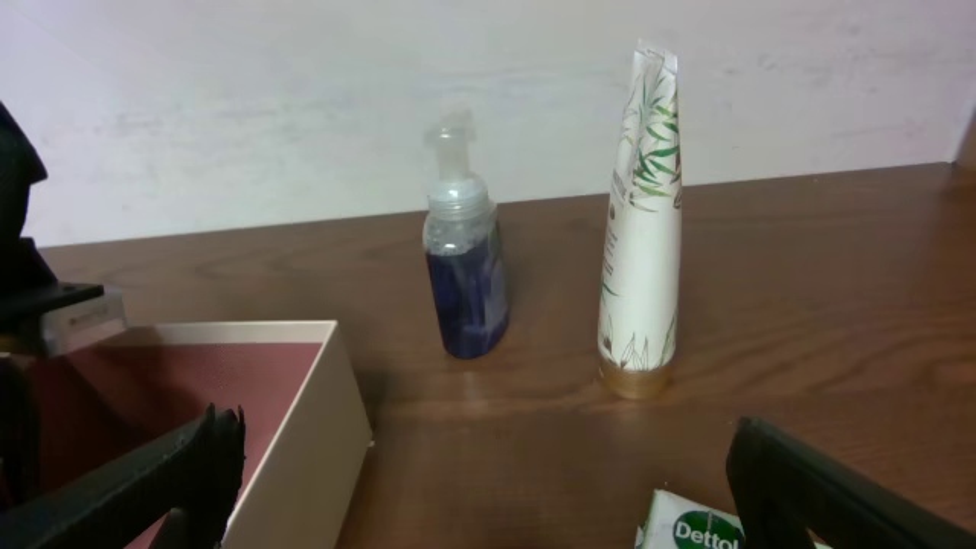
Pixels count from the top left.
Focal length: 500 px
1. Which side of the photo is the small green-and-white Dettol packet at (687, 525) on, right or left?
Right
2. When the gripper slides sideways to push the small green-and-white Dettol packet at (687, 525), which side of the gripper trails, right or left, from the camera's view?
Left
